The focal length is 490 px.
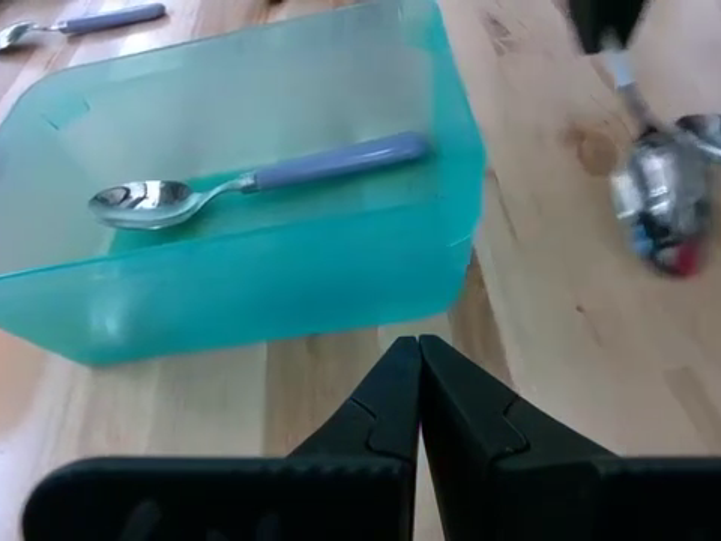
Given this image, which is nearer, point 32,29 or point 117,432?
point 117,432

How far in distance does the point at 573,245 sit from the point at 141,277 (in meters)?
0.16

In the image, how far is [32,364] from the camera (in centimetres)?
20.8

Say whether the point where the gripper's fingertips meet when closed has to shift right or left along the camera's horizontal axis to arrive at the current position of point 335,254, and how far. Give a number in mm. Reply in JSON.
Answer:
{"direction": "left", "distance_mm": 21}

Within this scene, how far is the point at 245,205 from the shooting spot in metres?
0.24

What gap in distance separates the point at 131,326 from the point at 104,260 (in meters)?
0.04

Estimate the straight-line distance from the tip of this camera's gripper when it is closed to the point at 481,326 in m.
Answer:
0.07

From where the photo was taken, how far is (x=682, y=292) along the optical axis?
167mm

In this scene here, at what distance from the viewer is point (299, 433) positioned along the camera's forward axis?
165mm

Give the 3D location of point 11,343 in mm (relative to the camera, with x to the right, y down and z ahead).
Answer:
(-154, 32, 218)

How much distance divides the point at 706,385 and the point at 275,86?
0.21 meters

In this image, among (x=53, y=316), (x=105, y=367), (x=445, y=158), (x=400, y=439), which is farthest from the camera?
(x=445, y=158)

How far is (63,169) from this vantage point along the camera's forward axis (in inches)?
9.31

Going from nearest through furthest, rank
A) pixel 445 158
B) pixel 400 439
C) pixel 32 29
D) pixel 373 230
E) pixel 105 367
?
pixel 400 439
pixel 373 230
pixel 105 367
pixel 445 158
pixel 32 29

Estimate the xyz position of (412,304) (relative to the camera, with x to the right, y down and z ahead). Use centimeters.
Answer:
(1.9, 1.2, 17.6)

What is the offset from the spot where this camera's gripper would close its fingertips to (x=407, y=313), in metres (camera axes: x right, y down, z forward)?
(0.004, -0.004, 0.071)

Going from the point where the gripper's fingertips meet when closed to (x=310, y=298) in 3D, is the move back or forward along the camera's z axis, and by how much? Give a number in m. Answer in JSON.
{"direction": "forward", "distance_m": 0.060}

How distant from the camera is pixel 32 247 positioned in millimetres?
209

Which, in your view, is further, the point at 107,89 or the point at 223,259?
the point at 107,89

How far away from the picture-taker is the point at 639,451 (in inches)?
5.50

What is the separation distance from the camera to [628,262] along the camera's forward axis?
0.587 ft

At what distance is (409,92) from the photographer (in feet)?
0.78

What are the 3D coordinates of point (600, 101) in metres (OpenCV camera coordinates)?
(0.119, -0.084, 0.238)

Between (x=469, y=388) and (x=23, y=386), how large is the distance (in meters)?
0.20

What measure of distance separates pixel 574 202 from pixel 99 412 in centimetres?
20.7

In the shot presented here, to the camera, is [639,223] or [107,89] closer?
[639,223]

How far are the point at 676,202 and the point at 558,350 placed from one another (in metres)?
0.07
